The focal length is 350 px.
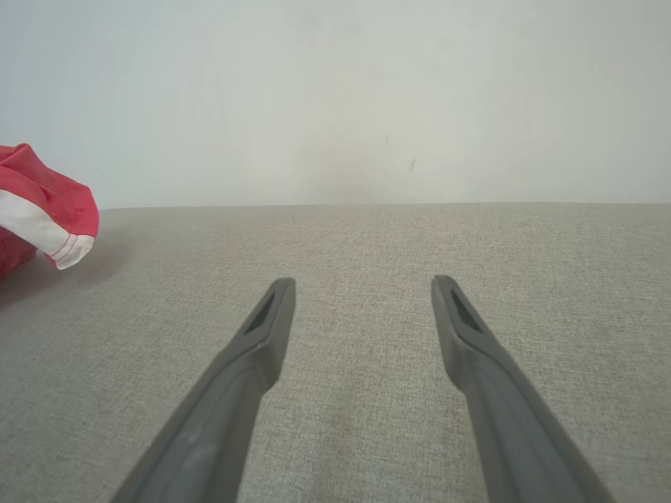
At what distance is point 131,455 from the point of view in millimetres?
158

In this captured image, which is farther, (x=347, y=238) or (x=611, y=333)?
(x=347, y=238)

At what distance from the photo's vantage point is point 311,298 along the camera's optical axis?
0.226m

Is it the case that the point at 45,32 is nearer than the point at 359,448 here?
No

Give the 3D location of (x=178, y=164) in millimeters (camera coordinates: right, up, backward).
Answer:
(-264, 147, -624)

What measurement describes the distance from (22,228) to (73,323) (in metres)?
0.079

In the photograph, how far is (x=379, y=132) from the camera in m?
0.482

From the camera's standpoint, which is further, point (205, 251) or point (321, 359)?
point (205, 251)

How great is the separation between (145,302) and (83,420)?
0.094 m

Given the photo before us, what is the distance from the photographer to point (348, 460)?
0.438 feet

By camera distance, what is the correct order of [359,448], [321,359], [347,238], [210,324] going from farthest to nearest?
[347,238] → [210,324] → [321,359] → [359,448]

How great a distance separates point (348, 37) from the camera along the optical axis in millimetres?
441

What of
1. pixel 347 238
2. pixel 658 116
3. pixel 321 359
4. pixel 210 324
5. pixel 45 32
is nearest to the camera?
pixel 321 359

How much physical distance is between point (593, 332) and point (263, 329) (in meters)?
0.167

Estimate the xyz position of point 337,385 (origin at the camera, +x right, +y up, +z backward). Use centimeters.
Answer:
(0.1, -6.6, -16.4)

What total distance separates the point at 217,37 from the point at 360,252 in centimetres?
41.3

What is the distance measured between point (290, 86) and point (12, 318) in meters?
0.401

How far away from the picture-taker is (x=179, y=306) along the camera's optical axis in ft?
0.810

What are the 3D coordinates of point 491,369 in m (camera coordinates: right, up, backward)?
(0.034, -0.026, -0.070)

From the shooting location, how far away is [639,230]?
233mm

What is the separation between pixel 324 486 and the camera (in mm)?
128

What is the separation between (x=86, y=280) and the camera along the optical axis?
30.7 centimetres
